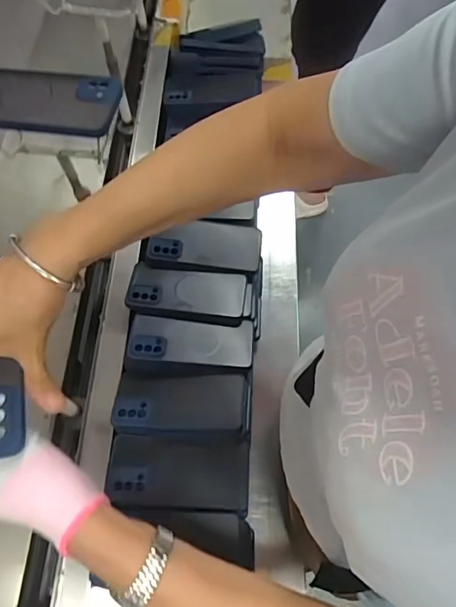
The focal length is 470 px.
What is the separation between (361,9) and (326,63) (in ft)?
0.627

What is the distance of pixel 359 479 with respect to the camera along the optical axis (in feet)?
0.803

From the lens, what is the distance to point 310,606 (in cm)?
32.0

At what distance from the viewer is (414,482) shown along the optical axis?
21.7 cm

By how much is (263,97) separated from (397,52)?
0.109m

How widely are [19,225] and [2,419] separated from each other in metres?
0.734

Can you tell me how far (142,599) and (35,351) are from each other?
18.3 cm

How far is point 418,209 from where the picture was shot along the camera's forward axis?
253mm

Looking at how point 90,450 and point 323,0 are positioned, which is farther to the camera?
point 323,0

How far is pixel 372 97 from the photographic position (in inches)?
11.75

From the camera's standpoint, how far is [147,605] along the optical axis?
308 mm

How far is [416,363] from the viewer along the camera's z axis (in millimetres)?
232

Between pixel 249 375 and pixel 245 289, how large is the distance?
0.417ft

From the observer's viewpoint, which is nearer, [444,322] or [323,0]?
[444,322]

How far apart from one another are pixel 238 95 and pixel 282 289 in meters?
0.370

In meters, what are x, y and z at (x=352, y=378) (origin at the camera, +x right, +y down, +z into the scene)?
(0.073, 0.044, 0.274)

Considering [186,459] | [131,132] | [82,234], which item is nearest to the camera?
[82,234]

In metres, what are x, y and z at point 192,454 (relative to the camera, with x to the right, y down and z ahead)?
(-0.042, 0.180, 0.553)

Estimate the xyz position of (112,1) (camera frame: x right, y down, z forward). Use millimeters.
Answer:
(-268, -698, 1076)

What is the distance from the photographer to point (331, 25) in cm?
120.8

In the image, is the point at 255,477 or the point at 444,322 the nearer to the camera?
the point at 444,322

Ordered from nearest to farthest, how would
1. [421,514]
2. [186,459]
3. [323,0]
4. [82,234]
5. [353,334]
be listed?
[421,514] → [353,334] → [82,234] → [186,459] → [323,0]

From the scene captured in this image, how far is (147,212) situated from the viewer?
1.104 feet
